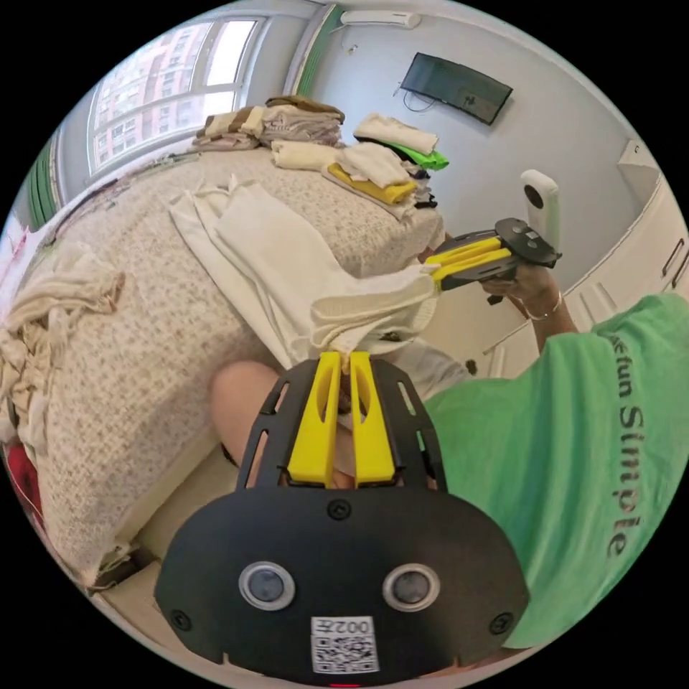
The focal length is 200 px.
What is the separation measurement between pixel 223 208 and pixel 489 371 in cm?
142.7

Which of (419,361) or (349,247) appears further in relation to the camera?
(349,247)

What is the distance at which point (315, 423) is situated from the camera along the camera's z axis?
0.078 metres

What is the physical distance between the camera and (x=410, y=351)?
13.38 inches

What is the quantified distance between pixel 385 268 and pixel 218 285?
51.1 centimetres

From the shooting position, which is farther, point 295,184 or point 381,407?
point 295,184

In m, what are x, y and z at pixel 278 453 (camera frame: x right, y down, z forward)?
(-0.025, 0.037, 0.065)

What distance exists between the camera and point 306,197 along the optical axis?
0.448 meters

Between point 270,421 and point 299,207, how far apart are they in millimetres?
518

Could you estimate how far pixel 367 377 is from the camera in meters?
0.100

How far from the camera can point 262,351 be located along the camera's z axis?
319mm

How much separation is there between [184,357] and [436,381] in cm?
39.4

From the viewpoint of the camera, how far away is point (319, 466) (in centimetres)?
6.2

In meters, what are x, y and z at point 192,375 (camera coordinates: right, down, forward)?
(-0.221, 0.035, 0.237)

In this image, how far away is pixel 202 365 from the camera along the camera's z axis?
24.6cm

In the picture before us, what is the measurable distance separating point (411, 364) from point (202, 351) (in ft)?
1.072

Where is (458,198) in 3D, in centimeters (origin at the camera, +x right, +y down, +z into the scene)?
(109.6, -150.3, 148.3)

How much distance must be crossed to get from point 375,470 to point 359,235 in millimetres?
491

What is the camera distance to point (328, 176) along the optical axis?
0.528m

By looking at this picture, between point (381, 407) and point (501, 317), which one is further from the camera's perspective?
point (501, 317)

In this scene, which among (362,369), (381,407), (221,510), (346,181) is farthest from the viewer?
(346,181)

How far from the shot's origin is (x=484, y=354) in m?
1.214

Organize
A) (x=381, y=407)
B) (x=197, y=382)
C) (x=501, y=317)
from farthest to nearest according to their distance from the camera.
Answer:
(x=501, y=317)
(x=197, y=382)
(x=381, y=407)
